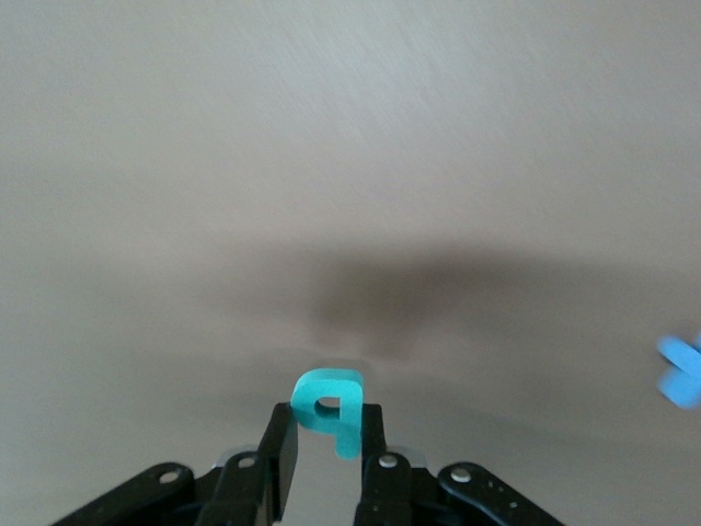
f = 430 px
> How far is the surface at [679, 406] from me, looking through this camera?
Close to 16.4 centimeters.
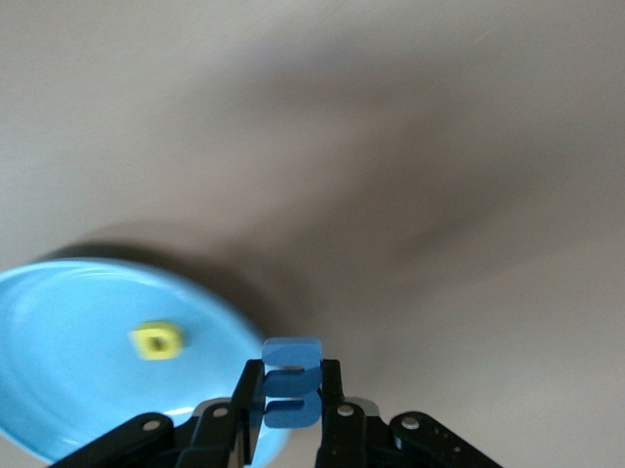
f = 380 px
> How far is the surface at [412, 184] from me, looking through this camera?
Close to 17.7 centimeters.
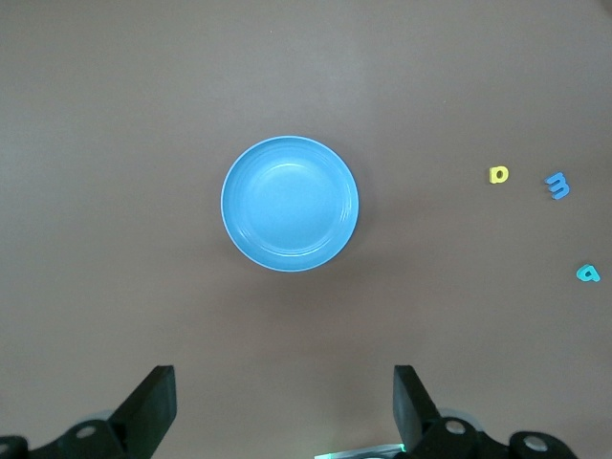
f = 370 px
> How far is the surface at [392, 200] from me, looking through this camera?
Close to 55.2 centimeters.
